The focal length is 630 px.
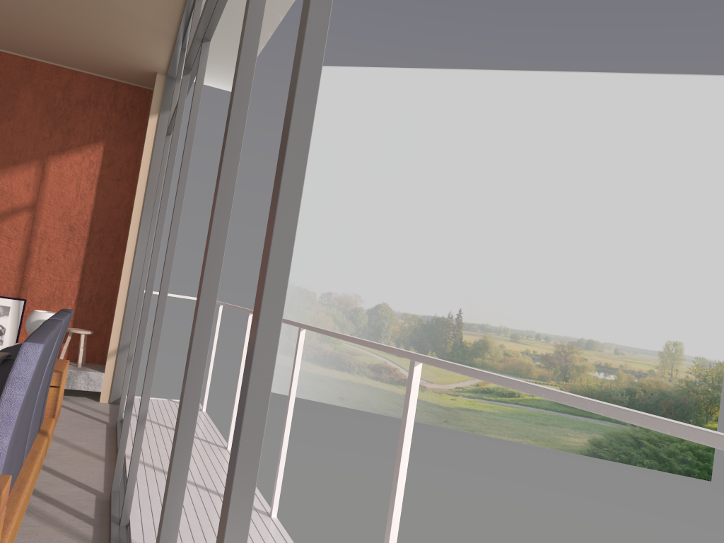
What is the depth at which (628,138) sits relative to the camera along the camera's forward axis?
20739 millimetres

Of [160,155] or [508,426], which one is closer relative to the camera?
[160,155]

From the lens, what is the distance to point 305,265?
23716 mm

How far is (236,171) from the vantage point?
136 cm

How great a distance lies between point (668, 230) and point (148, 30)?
19.0 m

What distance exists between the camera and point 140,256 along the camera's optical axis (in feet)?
19.4

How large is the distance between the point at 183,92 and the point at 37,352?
1892 millimetres

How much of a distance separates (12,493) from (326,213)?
70.5ft

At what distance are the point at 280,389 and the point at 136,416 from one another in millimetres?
18677

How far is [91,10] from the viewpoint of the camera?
4794 millimetres

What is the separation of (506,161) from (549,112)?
2.18 m

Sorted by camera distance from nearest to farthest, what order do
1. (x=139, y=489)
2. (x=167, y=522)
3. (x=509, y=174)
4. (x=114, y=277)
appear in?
(x=167, y=522) < (x=139, y=489) < (x=114, y=277) < (x=509, y=174)

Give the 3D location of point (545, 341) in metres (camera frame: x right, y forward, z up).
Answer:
(6.10, 20.84, -2.34)

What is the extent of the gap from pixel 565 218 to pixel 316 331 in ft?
63.9

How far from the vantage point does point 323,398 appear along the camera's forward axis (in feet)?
75.3

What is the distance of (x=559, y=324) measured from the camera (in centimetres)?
2077

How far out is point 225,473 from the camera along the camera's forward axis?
12.8ft

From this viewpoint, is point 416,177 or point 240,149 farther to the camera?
point 416,177

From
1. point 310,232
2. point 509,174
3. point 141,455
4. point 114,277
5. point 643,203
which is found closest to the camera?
point 141,455

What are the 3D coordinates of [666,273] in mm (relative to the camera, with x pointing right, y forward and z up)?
(9690, 19960, -79)

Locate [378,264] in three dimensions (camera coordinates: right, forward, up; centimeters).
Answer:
(61, 2287, 24)

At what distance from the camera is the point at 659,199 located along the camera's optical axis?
66.4 ft

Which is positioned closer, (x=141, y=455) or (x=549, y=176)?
(x=141, y=455)
